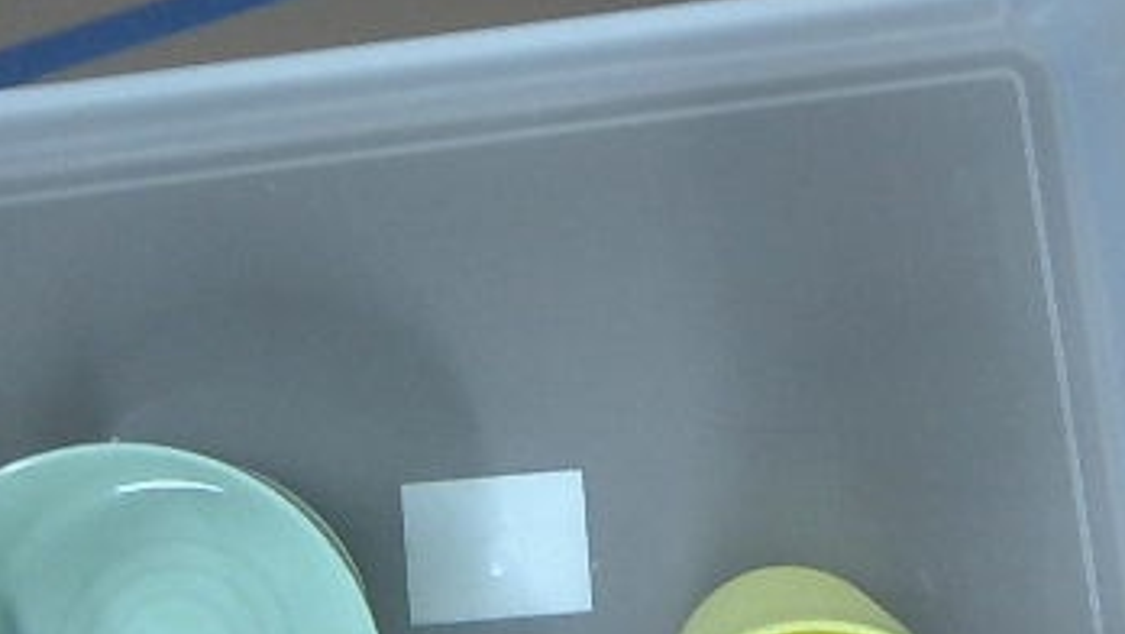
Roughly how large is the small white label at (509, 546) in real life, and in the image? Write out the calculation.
True size ~ 4.4 cm
Endpoints: (408, 555), (585, 540)
Size in pixels = sqrt((585 - 408)**2 + (555 - 540)**2) = 178 px
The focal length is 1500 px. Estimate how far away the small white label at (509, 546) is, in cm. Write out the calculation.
Depth = focal length * true size / size in pixels = 1500 * 4.4 / 178 = 37.1 cm
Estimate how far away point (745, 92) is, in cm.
37.9
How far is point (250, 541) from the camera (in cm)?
37.3
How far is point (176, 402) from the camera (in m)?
0.378
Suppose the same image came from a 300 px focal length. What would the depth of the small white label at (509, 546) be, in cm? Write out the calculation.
Depth = focal length * true size / size in pixels = 300 * 4.4 / 178 = 7.4 cm
